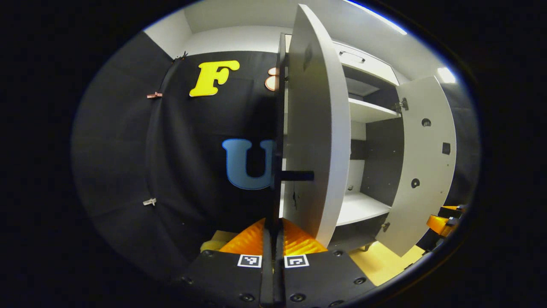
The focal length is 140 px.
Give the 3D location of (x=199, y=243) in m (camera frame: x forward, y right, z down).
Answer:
(0.702, -0.537, 0.726)

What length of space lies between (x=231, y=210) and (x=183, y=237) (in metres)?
0.50

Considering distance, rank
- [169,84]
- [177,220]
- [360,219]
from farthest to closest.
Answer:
[177,220]
[169,84]
[360,219]

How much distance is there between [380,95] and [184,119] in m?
1.03

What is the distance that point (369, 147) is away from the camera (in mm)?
599

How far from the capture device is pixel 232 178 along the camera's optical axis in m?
0.69

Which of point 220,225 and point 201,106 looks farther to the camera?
point 220,225

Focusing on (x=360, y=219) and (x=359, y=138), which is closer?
(x=360, y=219)

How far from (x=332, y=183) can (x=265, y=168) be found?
0.62 m

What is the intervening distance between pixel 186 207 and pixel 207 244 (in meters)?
0.33

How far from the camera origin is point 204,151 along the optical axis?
66.1cm

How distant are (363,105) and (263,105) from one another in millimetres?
486

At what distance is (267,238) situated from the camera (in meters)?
0.09

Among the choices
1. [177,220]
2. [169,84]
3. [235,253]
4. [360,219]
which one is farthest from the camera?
[177,220]

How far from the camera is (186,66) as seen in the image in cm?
57.4

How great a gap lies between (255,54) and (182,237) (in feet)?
4.91

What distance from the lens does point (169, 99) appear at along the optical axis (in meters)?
0.57

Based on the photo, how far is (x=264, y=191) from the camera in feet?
2.34

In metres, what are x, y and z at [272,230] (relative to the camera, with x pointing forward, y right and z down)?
(0.101, 0.000, 0.072)

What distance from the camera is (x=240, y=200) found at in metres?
0.71

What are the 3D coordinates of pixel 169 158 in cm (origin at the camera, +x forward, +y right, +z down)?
(61.9, -59.4, 1.3)

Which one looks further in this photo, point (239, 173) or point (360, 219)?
point (239, 173)

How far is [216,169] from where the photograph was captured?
68.0 cm
